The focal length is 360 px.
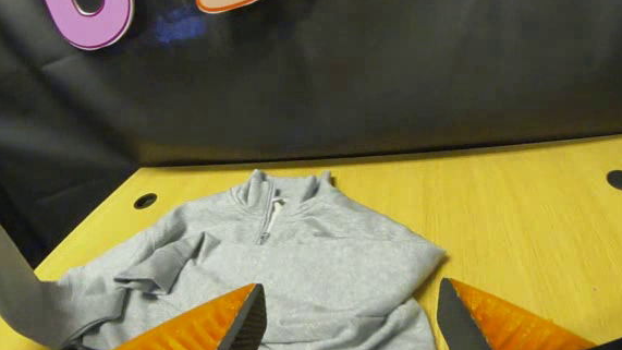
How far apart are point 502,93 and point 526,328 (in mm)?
495

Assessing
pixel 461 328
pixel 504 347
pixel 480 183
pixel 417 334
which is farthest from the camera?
pixel 480 183

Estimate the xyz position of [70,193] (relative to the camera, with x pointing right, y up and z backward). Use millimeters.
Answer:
(-630, -71, -755)

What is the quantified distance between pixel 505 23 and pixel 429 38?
123mm

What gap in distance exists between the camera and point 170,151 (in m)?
0.717

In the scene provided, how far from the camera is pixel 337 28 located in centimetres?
48.5

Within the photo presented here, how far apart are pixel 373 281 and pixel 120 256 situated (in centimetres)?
41.7

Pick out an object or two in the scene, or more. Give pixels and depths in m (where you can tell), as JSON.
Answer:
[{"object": "lifted sleeve", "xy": [15, 293]}, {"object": "sweatshirt", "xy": [315, 288], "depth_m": 0.359}]

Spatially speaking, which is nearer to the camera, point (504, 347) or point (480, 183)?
point (504, 347)

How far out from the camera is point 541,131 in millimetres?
502

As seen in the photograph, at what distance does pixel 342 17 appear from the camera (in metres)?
0.473

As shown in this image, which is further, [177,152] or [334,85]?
[177,152]

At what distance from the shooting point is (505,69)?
1.492 feet

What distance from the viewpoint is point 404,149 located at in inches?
23.53

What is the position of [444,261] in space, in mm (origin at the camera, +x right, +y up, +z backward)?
(154, -118, -381)

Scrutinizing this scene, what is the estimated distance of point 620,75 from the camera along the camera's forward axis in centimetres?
39.2

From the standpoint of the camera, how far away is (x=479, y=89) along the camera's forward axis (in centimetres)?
48.8

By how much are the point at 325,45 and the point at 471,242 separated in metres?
0.385
